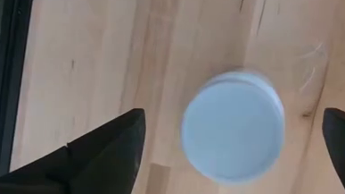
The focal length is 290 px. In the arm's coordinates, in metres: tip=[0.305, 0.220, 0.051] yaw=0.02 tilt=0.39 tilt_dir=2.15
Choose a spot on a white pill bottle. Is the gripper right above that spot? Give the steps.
White pill bottle: at (233, 126)
Where the gripper would land: (243, 124)
Error right in the image ≈ -0.002 m
Error up in the image ≈ 0.001 m
Image right, in the arm's axes = (cos(yaw), sin(yaw)) = (cos(0.02), sin(0.02)) = (1.000, 0.020)
Image up, in the arm's axes = (-sin(yaw), cos(yaw)) = (-0.020, 1.000)
Move = error right × image right + error up × image up = -0.002 × (1.000, 0.020) + 0.001 × (-0.020, 1.000) = (-0.002, 0.001) m
Goal = tip + move = (0.305, 0.220) + (-0.002, 0.001) = (0.303, 0.221) m
Distance to move = √((-0.002)² + 0.001²) = 0.002 m
Lined up (within 0.02 m)? 0.002 < 0.02, so yes
